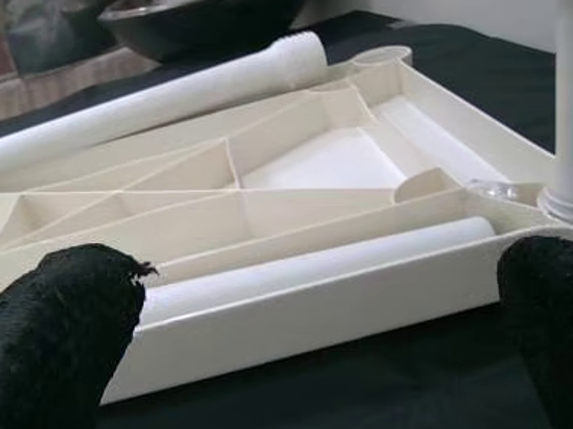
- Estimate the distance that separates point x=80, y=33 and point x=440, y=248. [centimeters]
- My estimate is 94.0 cm.
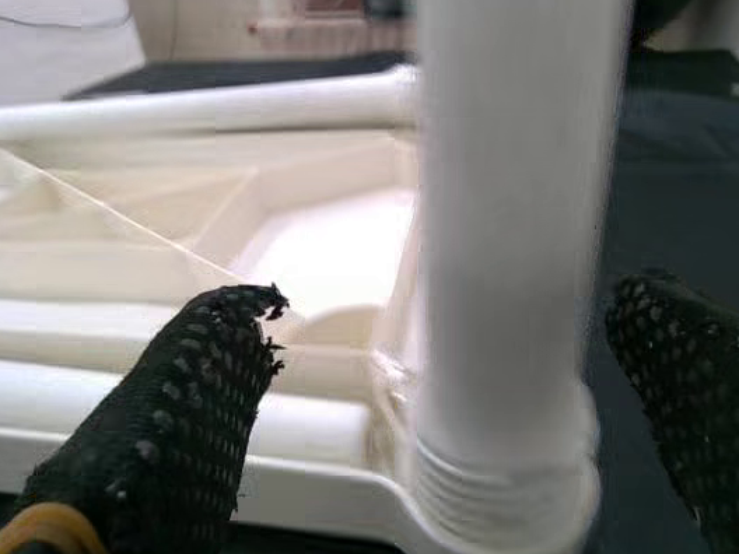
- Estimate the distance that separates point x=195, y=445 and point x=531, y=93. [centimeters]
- My estimate is 7.3 cm.
